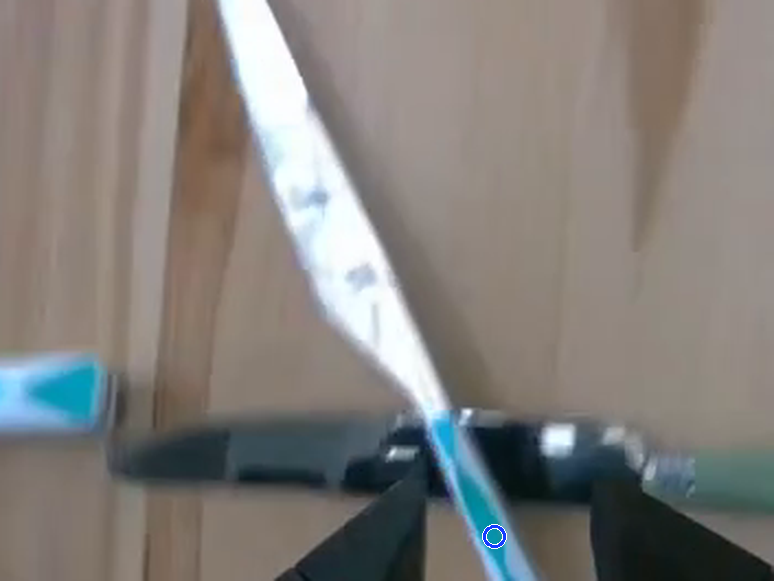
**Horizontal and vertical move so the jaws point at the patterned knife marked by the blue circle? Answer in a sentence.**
The gripper is lined up with the patterned knife marked by the blue circle once it moves 2 mm left and 24 mm down.

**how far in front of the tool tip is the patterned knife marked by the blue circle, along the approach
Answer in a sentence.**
The approach depth from the fingertips to the patterned knife marked by the blue circle is about 33 mm.

